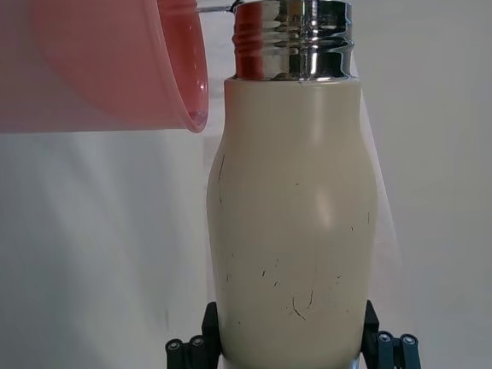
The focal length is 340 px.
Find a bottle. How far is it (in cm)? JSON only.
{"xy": [291, 190], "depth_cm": 11.2}
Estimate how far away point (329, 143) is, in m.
0.110
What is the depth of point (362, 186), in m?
0.120
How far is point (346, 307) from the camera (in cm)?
13.6
